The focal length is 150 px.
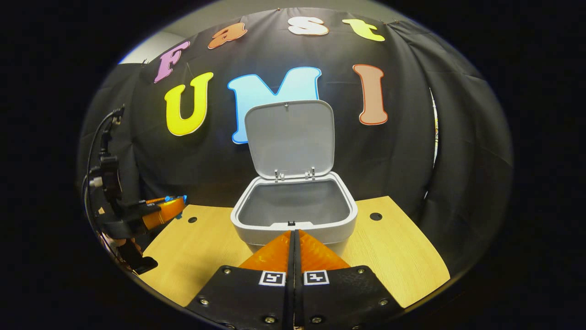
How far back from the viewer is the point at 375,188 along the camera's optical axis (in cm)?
65.1

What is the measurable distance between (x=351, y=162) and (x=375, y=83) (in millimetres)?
391

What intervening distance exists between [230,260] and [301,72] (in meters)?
0.777

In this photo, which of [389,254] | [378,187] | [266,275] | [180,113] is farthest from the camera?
[378,187]

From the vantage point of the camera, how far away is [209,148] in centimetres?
55.7

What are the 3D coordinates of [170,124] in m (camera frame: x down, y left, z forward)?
(-0.289, 0.560, 0.491)

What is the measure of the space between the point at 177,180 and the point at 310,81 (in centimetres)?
81.1

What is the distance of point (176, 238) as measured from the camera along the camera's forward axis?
1.711ft

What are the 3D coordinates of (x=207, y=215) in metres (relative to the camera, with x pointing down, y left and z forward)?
(0.219, 0.441, 0.694)

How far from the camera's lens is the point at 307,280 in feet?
0.200

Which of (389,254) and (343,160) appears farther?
(343,160)

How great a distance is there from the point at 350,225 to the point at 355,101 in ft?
1.624

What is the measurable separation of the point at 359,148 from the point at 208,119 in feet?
2.036

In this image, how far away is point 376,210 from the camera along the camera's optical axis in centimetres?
59.9

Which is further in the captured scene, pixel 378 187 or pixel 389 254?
pixel 378 187

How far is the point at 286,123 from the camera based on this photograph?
283mm

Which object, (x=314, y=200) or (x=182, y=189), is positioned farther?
(x=182, y=189)

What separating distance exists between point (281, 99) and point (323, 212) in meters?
0.426

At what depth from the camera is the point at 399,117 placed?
470mm

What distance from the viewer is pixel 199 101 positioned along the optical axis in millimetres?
448

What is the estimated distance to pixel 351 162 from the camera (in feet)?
1.912

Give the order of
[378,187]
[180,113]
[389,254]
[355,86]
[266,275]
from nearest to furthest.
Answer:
[266,275] < [389,254] < [355,86] < [180,113] < [378,187]

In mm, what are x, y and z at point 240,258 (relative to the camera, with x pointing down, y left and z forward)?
(312, 173, 433)
